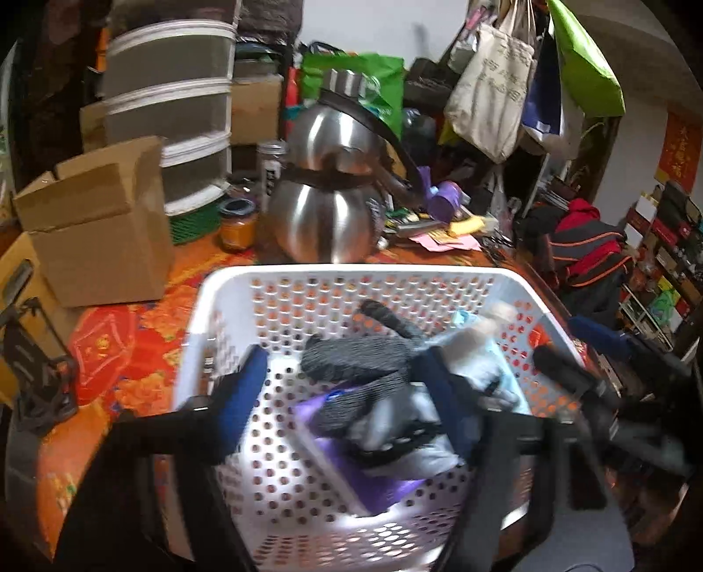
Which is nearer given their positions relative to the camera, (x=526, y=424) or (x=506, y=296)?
(x=526, y=424)

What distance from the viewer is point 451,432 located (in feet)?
0.244

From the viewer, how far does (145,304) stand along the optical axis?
29.3 centimetres

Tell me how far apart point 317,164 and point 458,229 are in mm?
343

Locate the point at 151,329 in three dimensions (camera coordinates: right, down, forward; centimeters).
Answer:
(-24.1, 6.4, 26.9)

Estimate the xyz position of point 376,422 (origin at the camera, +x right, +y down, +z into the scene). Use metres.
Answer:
(0.017, 0.076, 0.128)

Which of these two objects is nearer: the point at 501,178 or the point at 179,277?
the point at 179,277

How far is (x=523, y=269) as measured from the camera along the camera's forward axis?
1.680 ft

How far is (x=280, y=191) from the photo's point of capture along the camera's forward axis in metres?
0.300

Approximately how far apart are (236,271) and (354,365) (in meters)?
0.110

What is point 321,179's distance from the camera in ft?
0.916

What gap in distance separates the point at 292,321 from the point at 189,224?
1.003 feet

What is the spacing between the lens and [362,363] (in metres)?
0.161

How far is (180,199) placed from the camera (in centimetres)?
36.9

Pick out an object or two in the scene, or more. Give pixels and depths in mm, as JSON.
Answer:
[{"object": "white basket", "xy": [352, 275], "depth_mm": 207}]

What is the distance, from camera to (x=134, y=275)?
25.9cm

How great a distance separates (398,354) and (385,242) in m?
0.308

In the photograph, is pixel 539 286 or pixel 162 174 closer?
pixel 162 174
